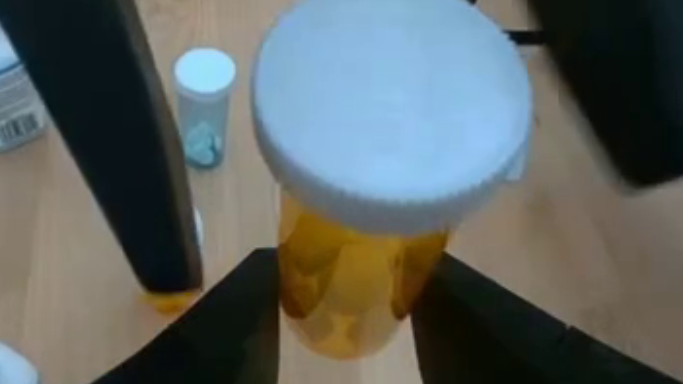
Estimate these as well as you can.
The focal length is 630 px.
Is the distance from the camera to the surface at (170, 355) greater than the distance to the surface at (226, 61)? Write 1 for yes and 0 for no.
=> 0
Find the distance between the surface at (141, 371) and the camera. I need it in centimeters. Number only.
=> 6.3
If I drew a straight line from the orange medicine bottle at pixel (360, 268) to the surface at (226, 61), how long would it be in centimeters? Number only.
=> 21.3
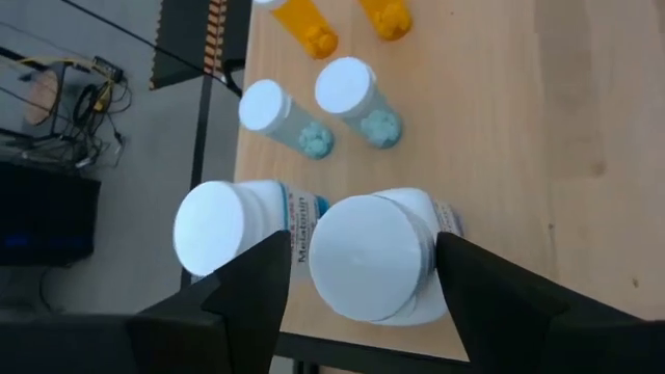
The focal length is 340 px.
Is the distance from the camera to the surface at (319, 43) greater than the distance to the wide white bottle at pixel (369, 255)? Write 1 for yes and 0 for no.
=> 1
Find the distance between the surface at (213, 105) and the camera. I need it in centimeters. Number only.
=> 169.7
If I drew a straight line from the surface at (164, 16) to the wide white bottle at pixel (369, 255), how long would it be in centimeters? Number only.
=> 241.7
